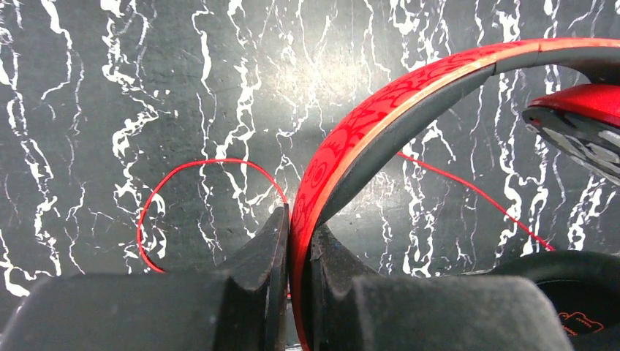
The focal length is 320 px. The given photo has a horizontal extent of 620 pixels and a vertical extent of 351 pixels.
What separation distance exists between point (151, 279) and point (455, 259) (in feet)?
1.494

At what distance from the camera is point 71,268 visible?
0.353m

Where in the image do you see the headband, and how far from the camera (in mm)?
(343, 145), 101 mm

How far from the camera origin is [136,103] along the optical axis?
332 mm

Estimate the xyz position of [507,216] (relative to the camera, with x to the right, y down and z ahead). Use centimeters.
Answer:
(27.2, 5.1, 42.0)

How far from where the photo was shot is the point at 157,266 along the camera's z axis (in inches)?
14.45

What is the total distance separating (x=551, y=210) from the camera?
428mm

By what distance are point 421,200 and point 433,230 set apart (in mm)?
45

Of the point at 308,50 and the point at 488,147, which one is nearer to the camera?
the point at 308,50

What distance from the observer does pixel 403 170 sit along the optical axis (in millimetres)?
388

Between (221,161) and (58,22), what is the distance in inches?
8.21

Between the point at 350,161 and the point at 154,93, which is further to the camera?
the point at 154,93

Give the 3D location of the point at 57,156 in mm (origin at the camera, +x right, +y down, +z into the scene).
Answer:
(-261, -24, 331)

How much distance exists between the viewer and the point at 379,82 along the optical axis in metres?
0.364

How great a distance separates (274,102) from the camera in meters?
0.352

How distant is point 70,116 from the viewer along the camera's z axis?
0.326m

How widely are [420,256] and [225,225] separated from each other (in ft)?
0.829

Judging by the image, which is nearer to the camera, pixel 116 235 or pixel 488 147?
pixel 116 235
